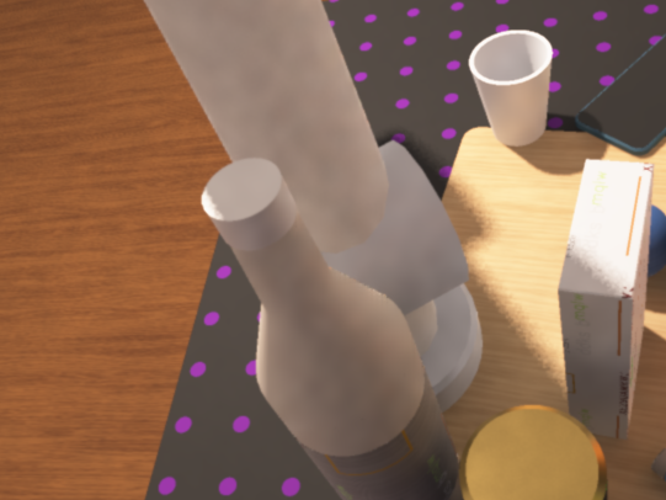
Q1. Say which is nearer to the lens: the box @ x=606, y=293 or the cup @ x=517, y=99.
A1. the box

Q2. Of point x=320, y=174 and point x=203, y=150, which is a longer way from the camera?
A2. point x=203, y=150

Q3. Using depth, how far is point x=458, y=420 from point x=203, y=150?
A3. approximately 1.401 m

